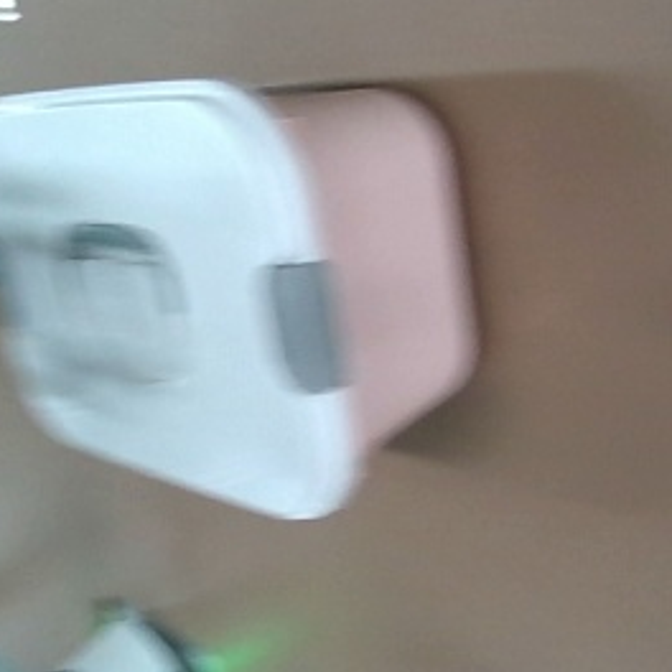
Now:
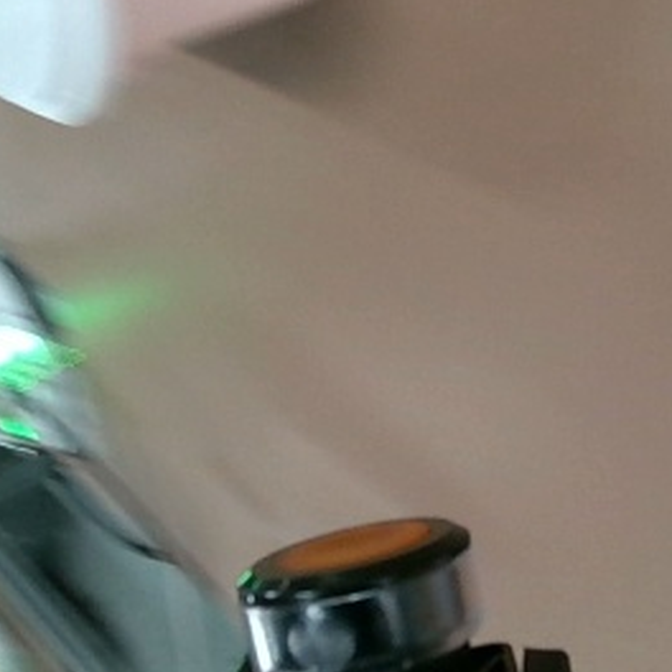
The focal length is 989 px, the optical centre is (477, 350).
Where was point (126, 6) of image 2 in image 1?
[353, 435]
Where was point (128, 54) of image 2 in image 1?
[354, 466]
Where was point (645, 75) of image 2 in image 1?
out of view
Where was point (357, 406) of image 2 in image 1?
out of view
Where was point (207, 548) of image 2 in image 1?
out of view
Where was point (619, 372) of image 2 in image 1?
out of view
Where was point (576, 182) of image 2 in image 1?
out of view
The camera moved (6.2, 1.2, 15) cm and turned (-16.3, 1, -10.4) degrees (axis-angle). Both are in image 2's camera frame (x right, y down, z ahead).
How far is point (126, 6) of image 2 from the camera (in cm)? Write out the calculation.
Same point in image 1: (353, 435)
Lens distortion: small
Without the rotation = (353, 435) rotated by (16.3, -1, 10.4) degrees = (345, 126)
Shift in x = 345 - 126 = 219 px
Pixels from centre = 345 - 477 = -132 px
Depth = (focal length * move right - pixels from centre * move ahead) / shift = (989 * 6.2 - (-132) * 15) / 219 = (6131.8 - (-1980)) / 219 = 8111.8 / 219 = 37.0 cm
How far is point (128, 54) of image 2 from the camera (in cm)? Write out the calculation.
Same point in image 1: (354, 466)
Lens distortion: small
Without the rotation = (354, 466) rotated by (16.3, -1, 10.4) degrees = (342, 158)
Shift in x = 342 - 128 = 214 px
Pixels from centre = 342 - 477 = -135 px
Depth = (focal length * move right - pixels from centre * move ahead) / shift = (989 * 6.2 - (-135) * 15) / 214 = (6131.8 - (-2025)) / 214 = 8156.8 / 214 = 38.1 cm
